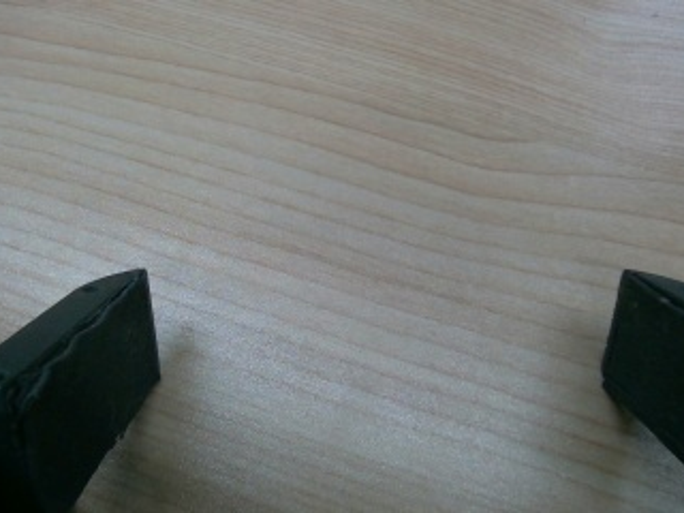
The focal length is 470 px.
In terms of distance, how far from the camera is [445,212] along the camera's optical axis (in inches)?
4.37

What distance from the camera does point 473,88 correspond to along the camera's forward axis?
0.426 ft

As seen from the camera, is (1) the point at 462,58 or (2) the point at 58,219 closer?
(2) the point at 58,219

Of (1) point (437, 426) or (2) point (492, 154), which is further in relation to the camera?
(2) point (492, 154)

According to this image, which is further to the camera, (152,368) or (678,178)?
(678,178)

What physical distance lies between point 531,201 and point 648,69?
0.205ft

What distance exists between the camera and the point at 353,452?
87 mm

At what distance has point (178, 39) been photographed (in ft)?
0.456

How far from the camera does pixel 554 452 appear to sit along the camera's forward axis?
8.7 centimetres

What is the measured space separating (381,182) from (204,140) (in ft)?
0.157

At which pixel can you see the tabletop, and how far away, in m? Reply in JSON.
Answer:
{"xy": [368, 161], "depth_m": 0.118}

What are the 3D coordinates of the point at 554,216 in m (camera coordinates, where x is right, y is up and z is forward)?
(0.051, 0.009, 0.111)

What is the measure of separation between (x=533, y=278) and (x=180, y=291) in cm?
7.8

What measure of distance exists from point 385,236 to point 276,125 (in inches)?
1.72

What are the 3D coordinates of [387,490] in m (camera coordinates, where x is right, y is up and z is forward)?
(0.008, -0.043, 0.084)

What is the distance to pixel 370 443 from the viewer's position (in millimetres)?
88

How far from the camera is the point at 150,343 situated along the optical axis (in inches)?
3.20

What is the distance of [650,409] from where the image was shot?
0.241ft
